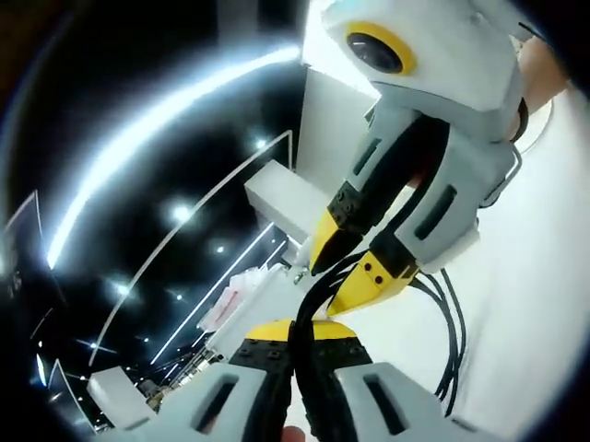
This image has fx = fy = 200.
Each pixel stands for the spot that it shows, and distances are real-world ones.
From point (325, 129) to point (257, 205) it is 1.89 m.
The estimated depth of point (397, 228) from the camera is 0.08 m.
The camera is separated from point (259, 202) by 3.38 m.
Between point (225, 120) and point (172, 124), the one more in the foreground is point (172, 124).
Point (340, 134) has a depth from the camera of 2.99 m.
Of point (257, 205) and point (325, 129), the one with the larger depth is point (257, 205).
